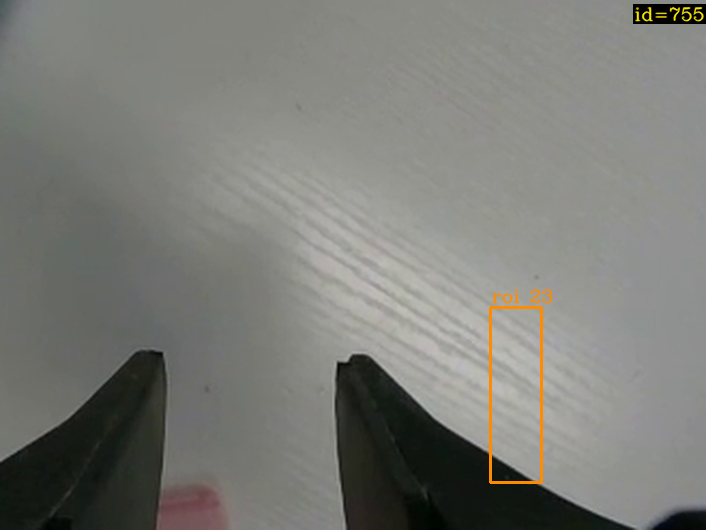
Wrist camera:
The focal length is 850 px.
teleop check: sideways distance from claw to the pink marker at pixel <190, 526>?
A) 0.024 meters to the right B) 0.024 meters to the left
B
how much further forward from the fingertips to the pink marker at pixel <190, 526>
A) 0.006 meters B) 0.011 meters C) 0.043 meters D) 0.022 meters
C
